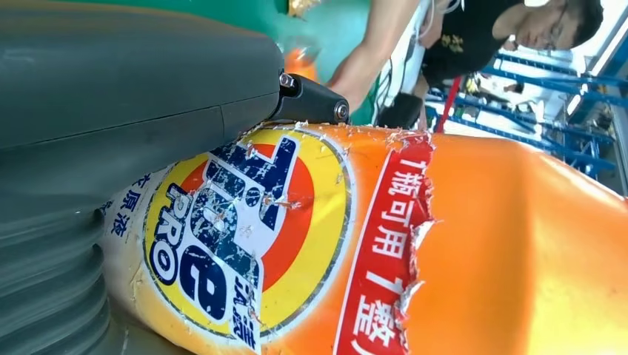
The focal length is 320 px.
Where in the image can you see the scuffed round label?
(245, 229)

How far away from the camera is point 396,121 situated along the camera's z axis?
1.04m

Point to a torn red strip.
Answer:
[385,245]
